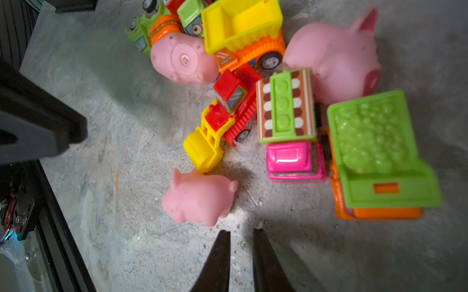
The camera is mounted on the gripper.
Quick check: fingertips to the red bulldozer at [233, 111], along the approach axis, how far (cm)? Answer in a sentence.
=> The forward distance from the fingertips along the tool axis to the red bulldozer at [233, 111] is 2.5 cm.
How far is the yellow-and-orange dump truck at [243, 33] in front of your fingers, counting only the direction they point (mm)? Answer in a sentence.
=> The yellow-and-orange dump truck at [243, 33] lies ahead of the gripper tips, along the gripper axis, by 37 mm.
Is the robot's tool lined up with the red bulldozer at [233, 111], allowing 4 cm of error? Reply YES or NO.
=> NO
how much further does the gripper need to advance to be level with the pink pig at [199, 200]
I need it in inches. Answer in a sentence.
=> Along where the gripper points, the separation between its tips and the pink pig at [199, 200] is 0.3 in.
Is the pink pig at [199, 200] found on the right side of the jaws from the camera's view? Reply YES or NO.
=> NO
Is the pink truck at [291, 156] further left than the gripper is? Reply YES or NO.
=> NO
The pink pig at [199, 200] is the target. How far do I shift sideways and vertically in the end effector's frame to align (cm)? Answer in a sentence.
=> It's 2.2 cm to the left and 2.0 cm up in the gripper's frame.
